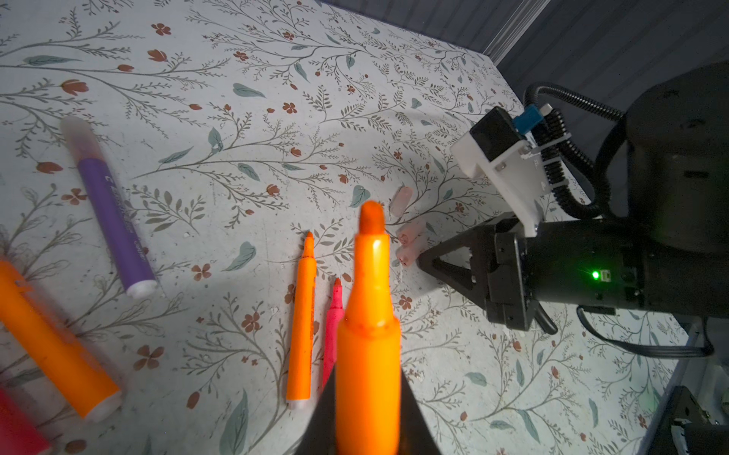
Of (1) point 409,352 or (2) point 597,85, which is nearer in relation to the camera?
(1) point 409,352

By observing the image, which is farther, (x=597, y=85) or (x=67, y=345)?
(x=597, y=85)

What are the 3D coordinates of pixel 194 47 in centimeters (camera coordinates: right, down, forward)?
(-17.9, -17.8, 26.9)

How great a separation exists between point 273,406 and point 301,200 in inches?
6.09

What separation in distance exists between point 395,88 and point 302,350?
0.38 metres

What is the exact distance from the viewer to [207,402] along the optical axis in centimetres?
15.4

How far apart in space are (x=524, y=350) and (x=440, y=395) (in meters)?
0.13

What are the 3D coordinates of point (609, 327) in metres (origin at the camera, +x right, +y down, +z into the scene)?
(0.357, 0.137, 0.371)

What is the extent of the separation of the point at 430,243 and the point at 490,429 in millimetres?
167

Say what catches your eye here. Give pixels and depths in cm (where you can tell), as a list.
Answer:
- orange pen (369, 306)
- purple pen (111, 213): 16.4 cm

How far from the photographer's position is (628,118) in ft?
0.41

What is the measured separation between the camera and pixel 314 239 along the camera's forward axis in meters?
0.23

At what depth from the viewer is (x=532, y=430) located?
0.24m

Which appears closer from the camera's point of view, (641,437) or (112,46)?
(112,46)

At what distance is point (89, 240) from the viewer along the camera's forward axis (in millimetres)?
163

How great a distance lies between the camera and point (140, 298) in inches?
6.35

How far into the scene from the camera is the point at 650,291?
0.477 feet

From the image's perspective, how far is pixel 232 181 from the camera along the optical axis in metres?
0.22
